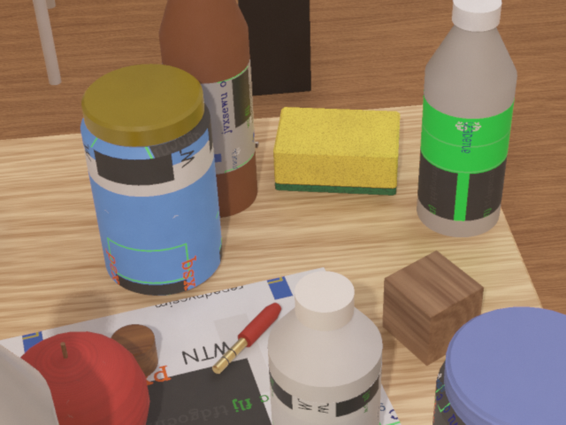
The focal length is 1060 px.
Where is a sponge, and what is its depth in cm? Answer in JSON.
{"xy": [337, 150], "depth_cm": 76.7}
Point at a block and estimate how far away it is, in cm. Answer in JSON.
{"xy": [429, 305], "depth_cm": 63.3}
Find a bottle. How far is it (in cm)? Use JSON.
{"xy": [466, 124], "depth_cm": 68.6}
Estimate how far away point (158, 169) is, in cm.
63.7
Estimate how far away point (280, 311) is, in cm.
68.7
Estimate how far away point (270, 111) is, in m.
2.337
